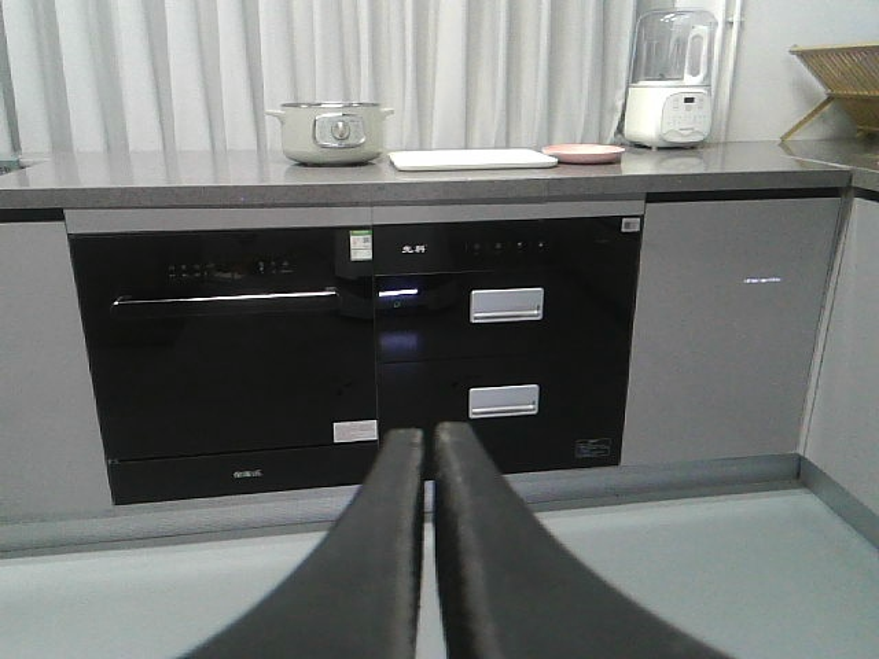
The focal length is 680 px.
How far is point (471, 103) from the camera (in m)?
1.988
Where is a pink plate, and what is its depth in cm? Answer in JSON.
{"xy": [581, 154], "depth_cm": 158.6}
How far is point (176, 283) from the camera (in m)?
1.386
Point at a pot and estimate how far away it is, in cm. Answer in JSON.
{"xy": [322, 133], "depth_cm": 153.1}
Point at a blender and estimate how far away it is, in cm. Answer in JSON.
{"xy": [669, 78], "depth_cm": 191.9}
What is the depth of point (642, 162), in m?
1.614
